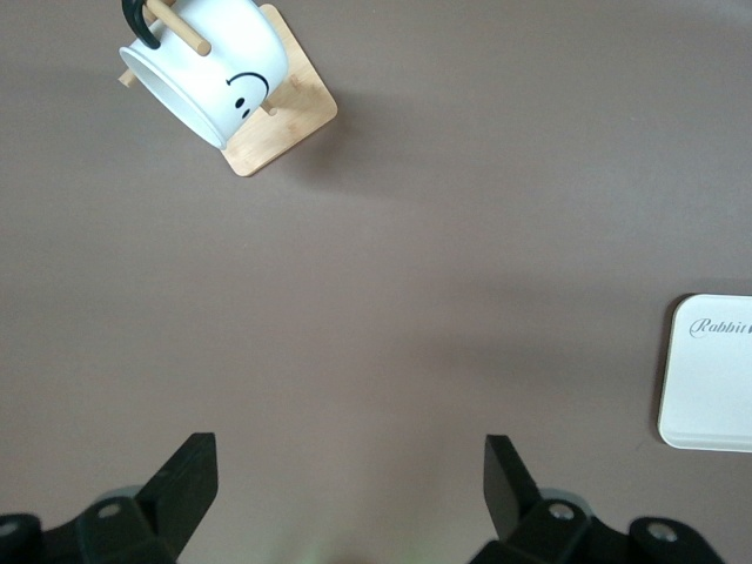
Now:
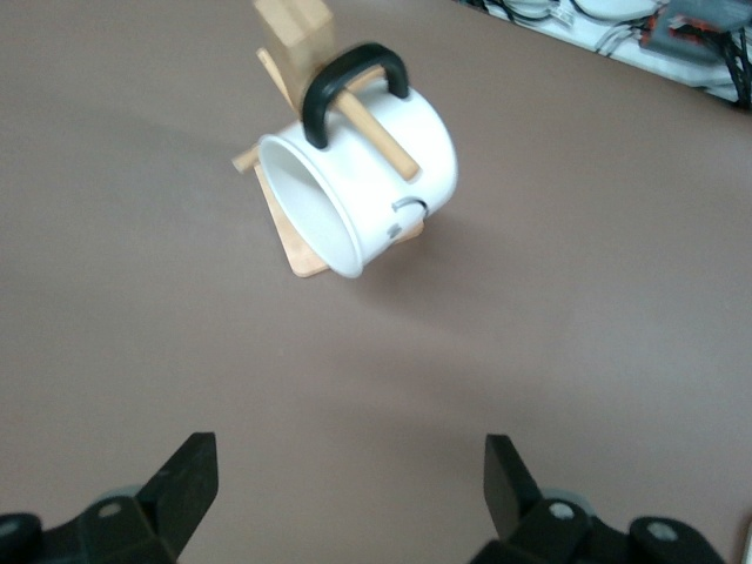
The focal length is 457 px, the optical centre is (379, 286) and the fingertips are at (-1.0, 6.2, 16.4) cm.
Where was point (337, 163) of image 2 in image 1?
[168, 57]
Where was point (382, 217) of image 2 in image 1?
[221, 93]
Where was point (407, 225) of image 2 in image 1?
[250, 95]
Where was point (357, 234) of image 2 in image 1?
[205, 113]
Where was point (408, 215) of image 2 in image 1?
[247, 87]
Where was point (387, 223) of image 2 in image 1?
[231, 98]
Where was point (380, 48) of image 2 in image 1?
out of view
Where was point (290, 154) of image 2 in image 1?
[135, 59]
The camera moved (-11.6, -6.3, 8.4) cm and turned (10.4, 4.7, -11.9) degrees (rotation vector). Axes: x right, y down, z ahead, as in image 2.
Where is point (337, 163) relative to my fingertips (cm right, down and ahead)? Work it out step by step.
In image 1: (168, 57)
Lens distortion: small
Corrected for the turn = (168, 57) rotated by (-10.4, -4.7, 11.9) degrees = (182, 107)
Shift in x = 182 − 337 = -155 px
Pixels from centre = 182 − 379 = -197 px
Depth = (focal length × move right − pixels from centre × move ahead) / shift = (457 × (-11.6) − (-197) × 8.4) / (-155) = (-5301.2 − (-1654.8)) / (-155) = -3646.4 / (-155) = 23.5 cm
Right of the camera = (x − centre x) × depth / focal length = (337 − 379) × 23.5 / 457 = -2.2 cm
Down from the camera = (y − centre y) × depth / focal length = (163 − 286) × 23.5 / 457 = -6.3 cm
Offset = (right, down, depth) − fingertips = (-2.2, -6.3, 23.5) − (-1.0, 6.2, 16.4) = (-1.2, -12.5, 7.1) cm
Would the fingertips close on that exact spot? no
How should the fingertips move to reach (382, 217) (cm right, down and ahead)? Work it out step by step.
In image 1: (221, 93)
Lens distortion: small
Corrected for the turn = (221, 93) rotated by (-10.4, -4.7, 11.9) degrees = (223, 150)
Shift in x = 223 − 382 = -159 px
Pixels from centre = 223 − 379 = -156 px
Depth = (focal length × move right − pixels from centre × move ahead) / shift = (457 × (-11.6) − (-156) × 8.4) / (-159) = (-5301.2 − (-1310.4)) / (-159) = -3990.8 / (-159) = 25.1 cm
Right of the camera = (x − centre x) × depth / focal length = (382 − 379) × 25.1 / 457 = 0.2 cm
Down from the camera = (y − centre y) × depth / focal length = (217 − 286) × 25.1 / 457 = -3.8 cm
Offset = (right, down, depth) − fingertips = (0.2, -3.8, 25.1) − (-1.0, 6.2, 16.4) = (1.2, -10.0, 8.7) cm
Would the fingertips close on that exact spot? no
